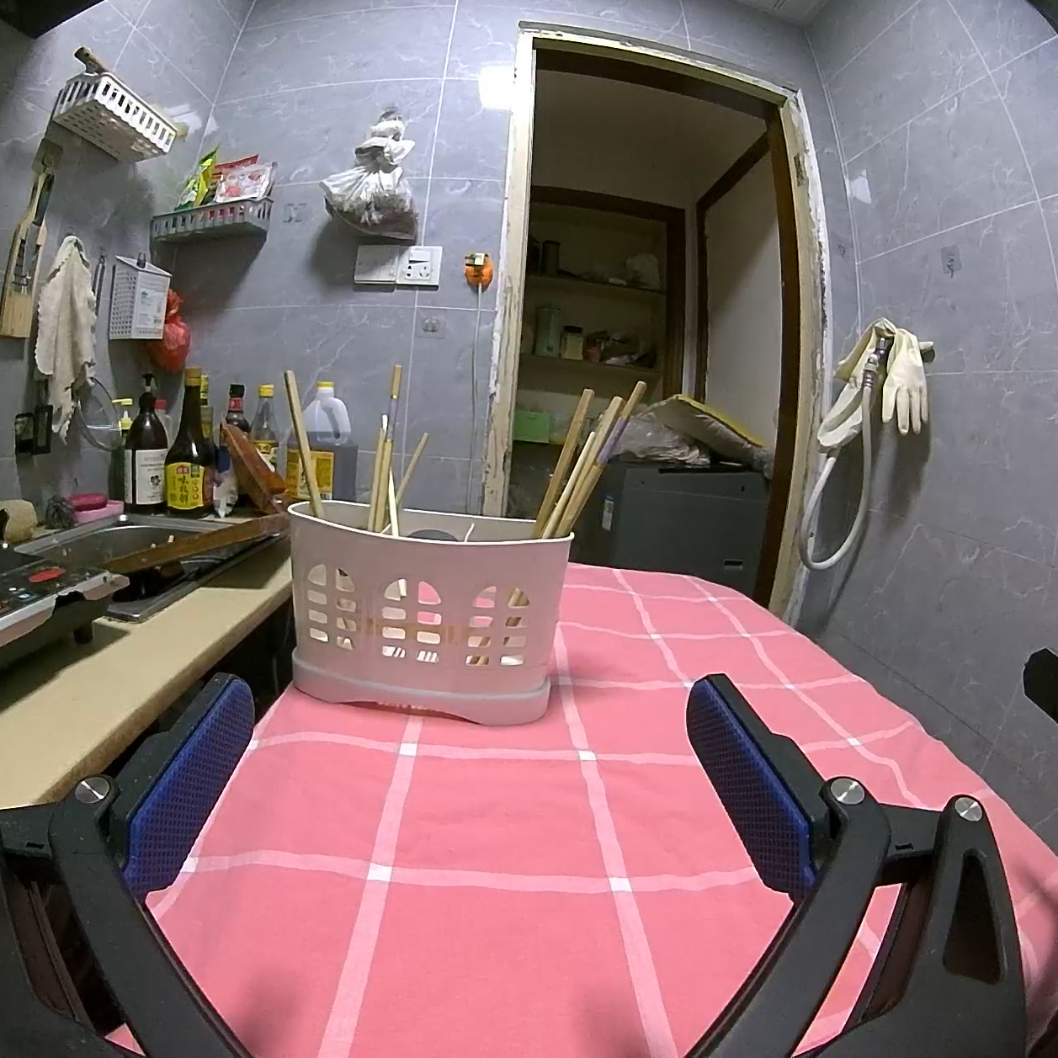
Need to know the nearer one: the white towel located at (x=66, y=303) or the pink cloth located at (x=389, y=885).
The nearer one is the pink cloth.
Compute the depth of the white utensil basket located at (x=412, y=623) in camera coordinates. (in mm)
The white utensil basket located at (x=412, y=623) sits about 314 mm away.
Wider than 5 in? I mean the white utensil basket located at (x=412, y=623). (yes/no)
yes
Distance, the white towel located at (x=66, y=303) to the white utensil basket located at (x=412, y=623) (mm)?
Estimated: 816 mm.
